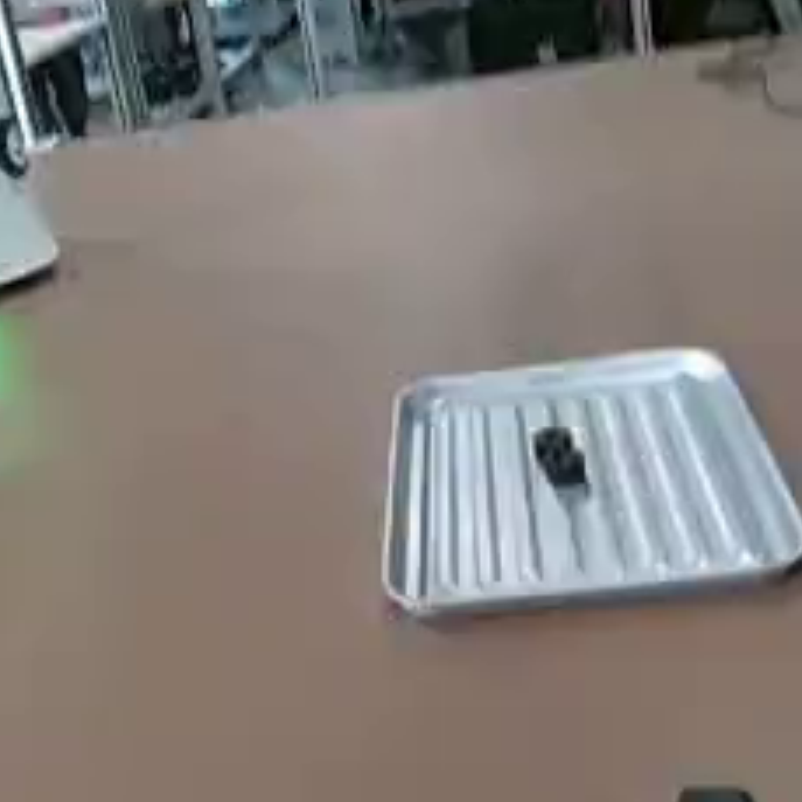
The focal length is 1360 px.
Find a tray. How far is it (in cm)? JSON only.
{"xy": [614, 474], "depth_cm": 72.2}
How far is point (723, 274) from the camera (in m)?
0.989
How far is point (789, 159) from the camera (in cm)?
125.0
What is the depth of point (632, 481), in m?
0.711
